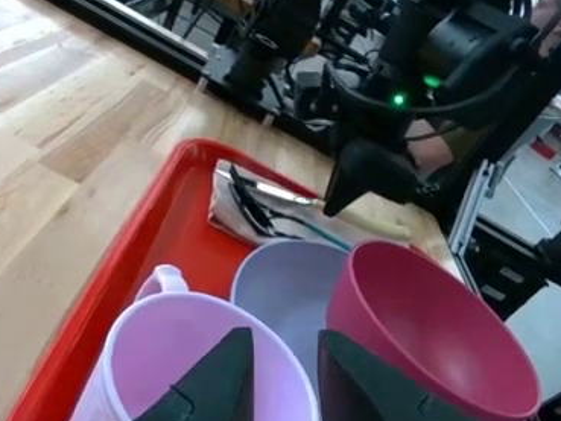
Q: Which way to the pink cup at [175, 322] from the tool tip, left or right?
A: Left
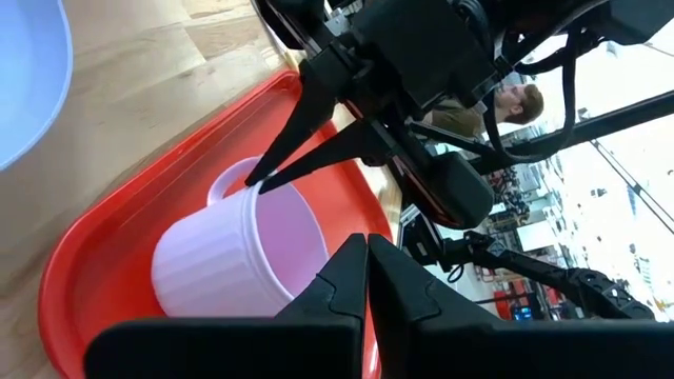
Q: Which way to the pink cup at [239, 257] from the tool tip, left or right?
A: Left
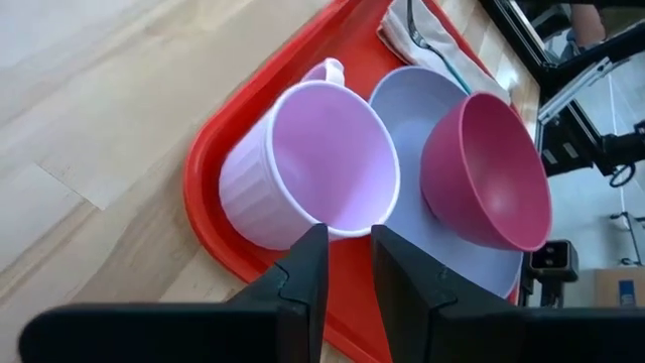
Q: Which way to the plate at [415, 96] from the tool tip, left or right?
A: Right
